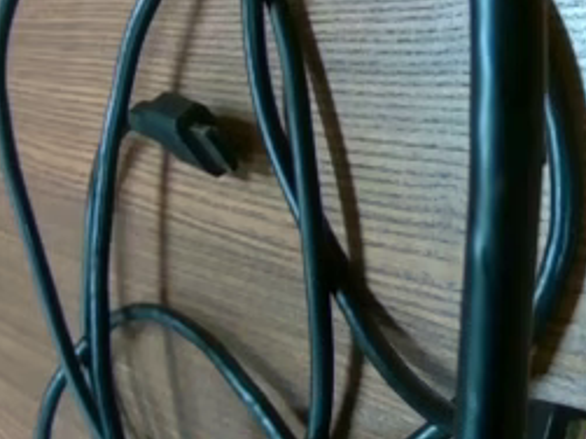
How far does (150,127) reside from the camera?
8.87 inches

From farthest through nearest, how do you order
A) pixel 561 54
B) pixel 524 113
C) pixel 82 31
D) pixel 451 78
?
1. pixel 82 31
2. pixel 451 78
3. pixel 561 54
4. pixel 524 113

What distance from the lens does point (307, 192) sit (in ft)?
0.611

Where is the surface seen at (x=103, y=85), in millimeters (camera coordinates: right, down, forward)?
(-62, -46, 287)

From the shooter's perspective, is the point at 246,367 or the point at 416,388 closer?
the point at 416,388

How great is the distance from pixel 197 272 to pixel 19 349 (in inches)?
6.09

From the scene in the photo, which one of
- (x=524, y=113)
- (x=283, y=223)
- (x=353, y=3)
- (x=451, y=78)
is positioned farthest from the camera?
(x=283, y=223)

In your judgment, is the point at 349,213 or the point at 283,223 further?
the point at 283,223

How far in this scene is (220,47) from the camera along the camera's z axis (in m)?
0.229

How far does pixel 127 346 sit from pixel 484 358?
0.232m

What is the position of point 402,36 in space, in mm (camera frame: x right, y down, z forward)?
(25, -41, 171)

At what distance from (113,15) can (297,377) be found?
148mm

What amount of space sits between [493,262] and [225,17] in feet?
0.592

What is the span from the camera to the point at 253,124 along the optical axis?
216mm

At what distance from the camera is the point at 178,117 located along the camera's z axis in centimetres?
20.9

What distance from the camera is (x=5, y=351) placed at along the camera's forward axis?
14.71 inches

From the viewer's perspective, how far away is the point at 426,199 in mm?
165

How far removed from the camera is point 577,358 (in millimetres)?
134

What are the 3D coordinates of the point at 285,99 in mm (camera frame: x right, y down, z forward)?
(-1, -29, 193)

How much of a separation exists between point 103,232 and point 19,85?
0.348 feet

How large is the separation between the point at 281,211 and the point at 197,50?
0.062 metres

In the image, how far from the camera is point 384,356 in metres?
0.170

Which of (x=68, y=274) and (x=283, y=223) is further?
(x=68, y=274)
